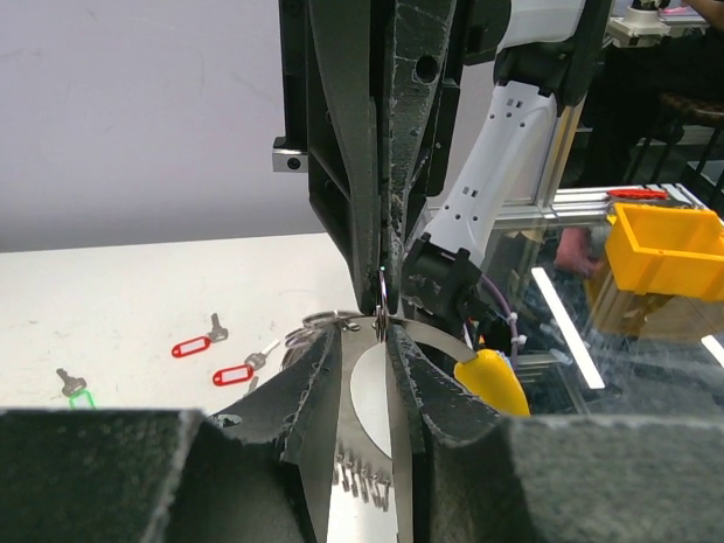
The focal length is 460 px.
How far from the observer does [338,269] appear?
696 millimetres

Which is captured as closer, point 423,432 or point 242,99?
point 423,432

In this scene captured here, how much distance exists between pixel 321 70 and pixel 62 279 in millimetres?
701

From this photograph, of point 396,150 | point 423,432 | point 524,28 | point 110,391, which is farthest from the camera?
point 110,391

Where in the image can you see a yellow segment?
(493,385)

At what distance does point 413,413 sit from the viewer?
8.0 centimetres

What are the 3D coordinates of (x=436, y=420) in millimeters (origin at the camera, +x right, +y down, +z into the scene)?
(12, 24, 73)

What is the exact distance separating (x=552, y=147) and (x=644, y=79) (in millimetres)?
1271

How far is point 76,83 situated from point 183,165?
0.173m

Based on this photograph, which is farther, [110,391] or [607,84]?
[607,84]

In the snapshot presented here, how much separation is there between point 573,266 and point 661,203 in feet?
0.902

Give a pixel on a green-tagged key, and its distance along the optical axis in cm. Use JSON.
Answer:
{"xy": [76, 397], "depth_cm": 52.9}

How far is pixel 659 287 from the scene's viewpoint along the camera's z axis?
24.80 inches

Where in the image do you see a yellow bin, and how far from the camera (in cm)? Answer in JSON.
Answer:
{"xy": [674, 257], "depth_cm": 59.1}

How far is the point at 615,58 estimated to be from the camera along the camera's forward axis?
5.838 feet

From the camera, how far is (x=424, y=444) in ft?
0.213

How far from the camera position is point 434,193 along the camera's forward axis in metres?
0.210

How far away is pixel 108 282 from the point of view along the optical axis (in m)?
0.682

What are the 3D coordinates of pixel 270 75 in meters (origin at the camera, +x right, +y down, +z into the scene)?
(-0.129, -0.276, 0.646)

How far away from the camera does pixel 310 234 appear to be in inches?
32.49
